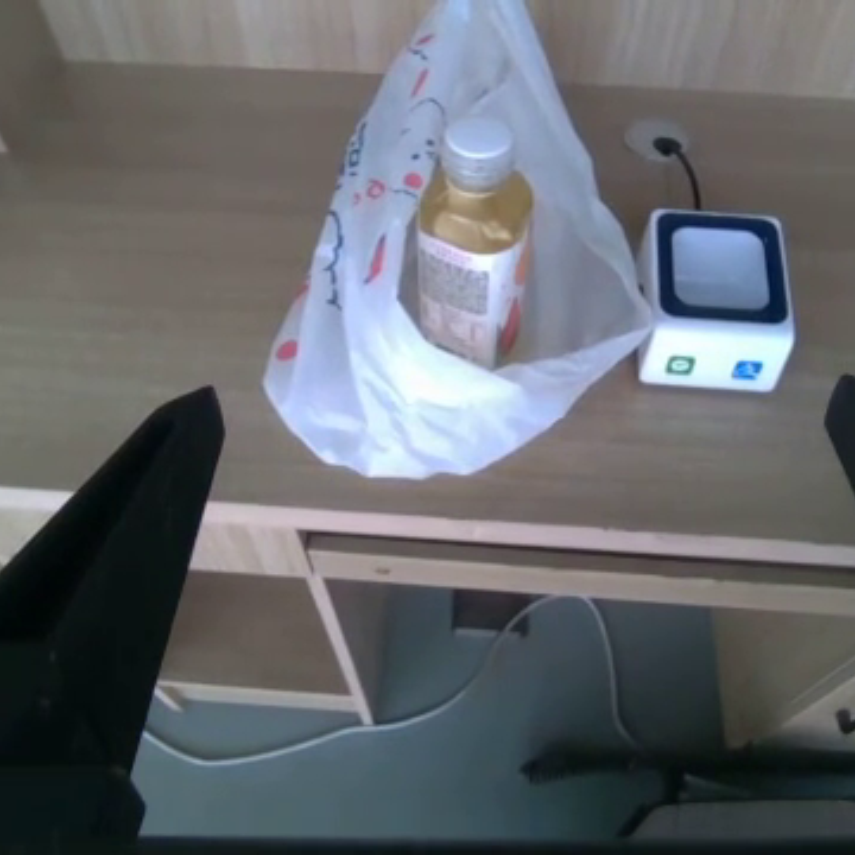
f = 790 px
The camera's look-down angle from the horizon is 55 degrees.
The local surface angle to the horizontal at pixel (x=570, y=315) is 39 degrees.
